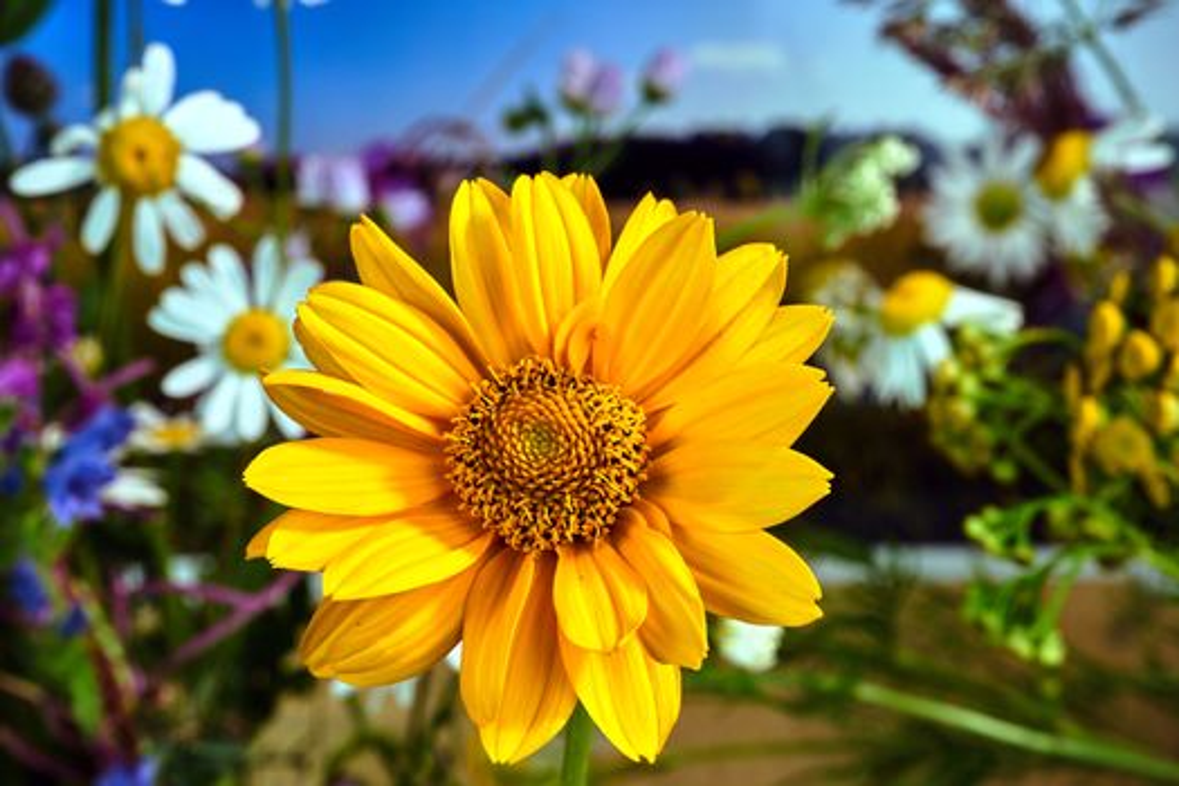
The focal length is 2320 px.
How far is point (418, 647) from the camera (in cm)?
22.7
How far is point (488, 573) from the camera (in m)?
0.235
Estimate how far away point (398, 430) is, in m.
0.241
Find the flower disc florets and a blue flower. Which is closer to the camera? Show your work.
Flower disc florets: pixel (546, 454), depth: about 24.6 cm
Blue flower: pixel (77, 483), depth: about 44.9 cm
Depths: 24.6 < 44.9
Closer: flower disc florets
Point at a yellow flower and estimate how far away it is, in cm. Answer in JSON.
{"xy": [546, 459], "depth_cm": 24.5}
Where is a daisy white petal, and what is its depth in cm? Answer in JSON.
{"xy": [212, 124], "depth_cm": 40.5}
